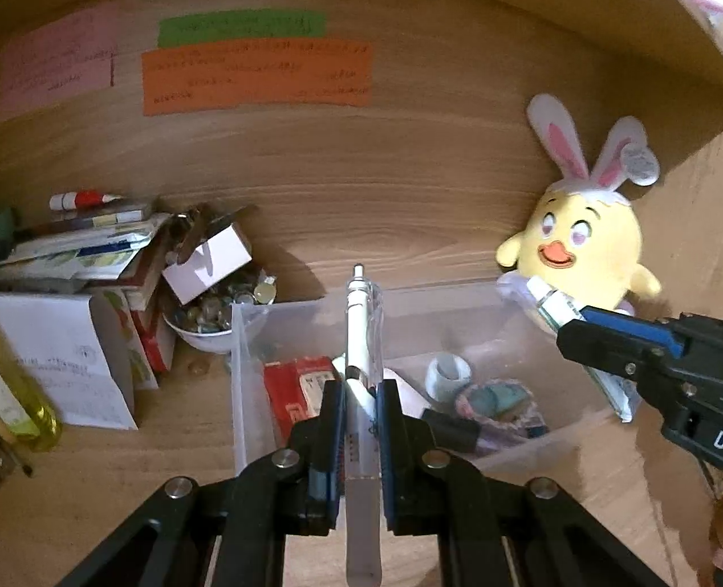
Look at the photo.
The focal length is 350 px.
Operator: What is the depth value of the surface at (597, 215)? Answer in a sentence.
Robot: Its depth is about 0.296 meters.
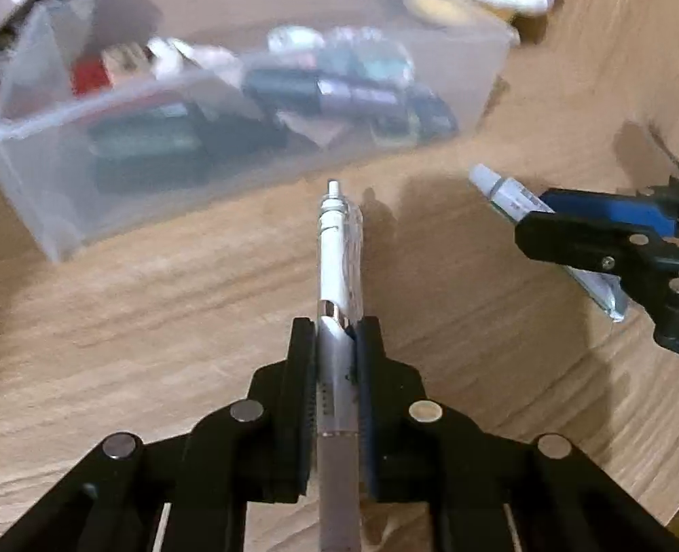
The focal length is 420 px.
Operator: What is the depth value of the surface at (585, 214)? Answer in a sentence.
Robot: Its depth is about 0.144 meters.
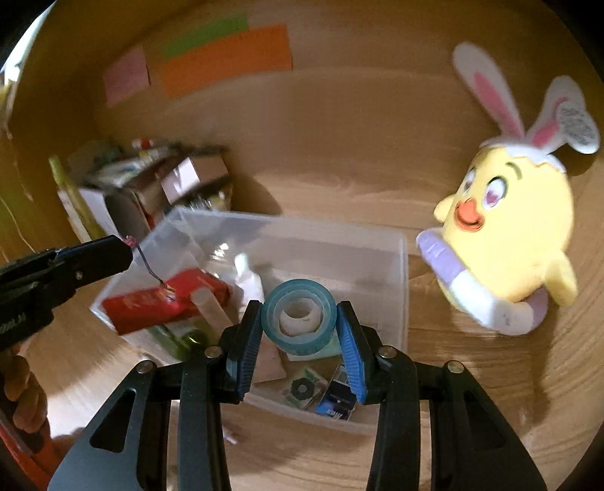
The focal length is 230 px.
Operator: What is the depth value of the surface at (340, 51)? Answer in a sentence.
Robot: Its depth is about 0.180 meters.
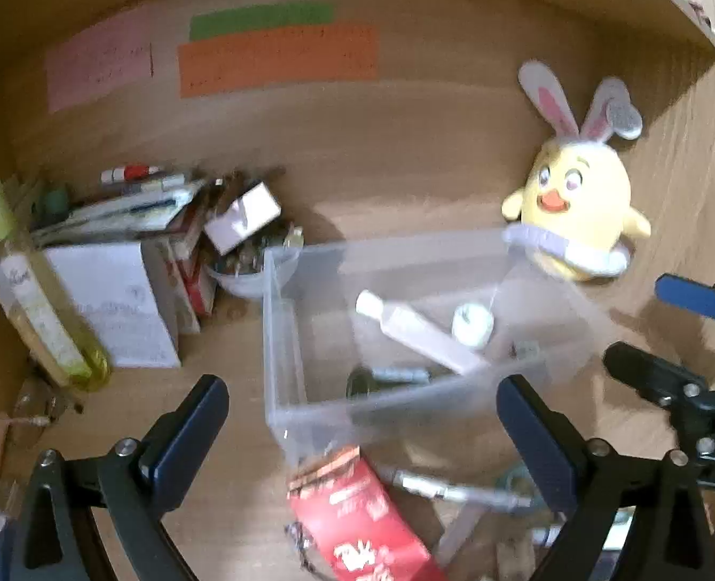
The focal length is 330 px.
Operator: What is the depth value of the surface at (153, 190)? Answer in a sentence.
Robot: Its depth is about 0.244 meters.
